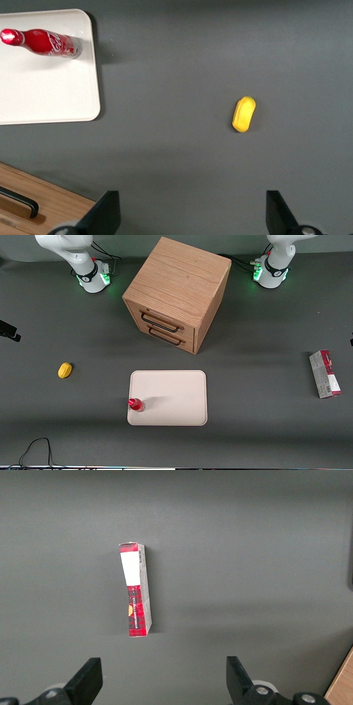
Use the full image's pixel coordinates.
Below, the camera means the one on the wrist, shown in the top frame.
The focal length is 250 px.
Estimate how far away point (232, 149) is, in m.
0.618
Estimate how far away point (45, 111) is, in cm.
62.3
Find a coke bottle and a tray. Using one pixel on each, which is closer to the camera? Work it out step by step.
Coke bottle: at (42, 41), depth ≈ 47.0 cm
Tray: at (42, 91), depth ≈ 61.7 cm
Compare the depths: 47.0 < 61.7
Closer: coke bottle
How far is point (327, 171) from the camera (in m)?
0.616
